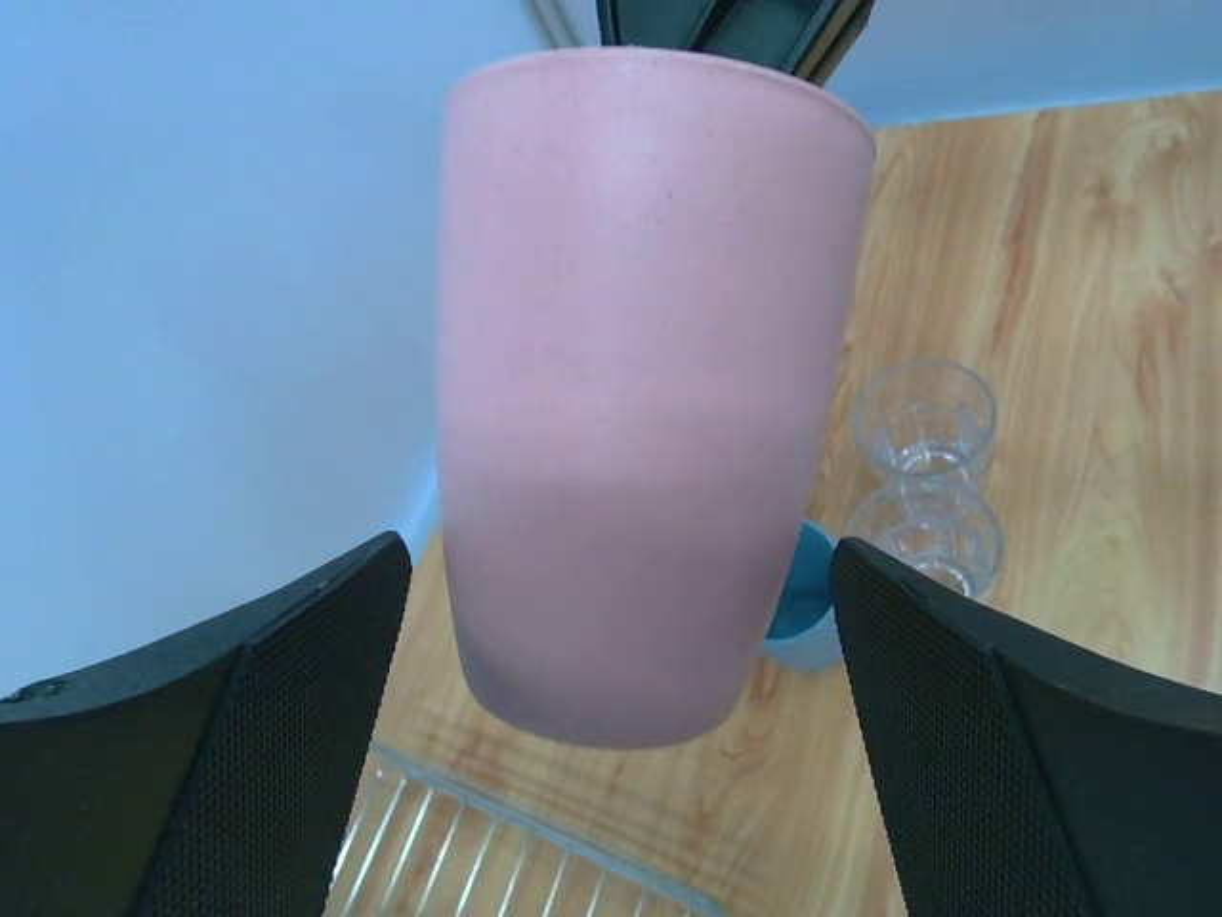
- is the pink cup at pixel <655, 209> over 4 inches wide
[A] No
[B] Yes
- A
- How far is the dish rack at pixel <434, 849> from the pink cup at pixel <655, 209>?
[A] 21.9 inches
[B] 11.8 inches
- A
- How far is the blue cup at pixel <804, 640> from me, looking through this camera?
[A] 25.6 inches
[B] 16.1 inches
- B
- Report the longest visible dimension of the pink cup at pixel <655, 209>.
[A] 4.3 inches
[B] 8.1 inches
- A
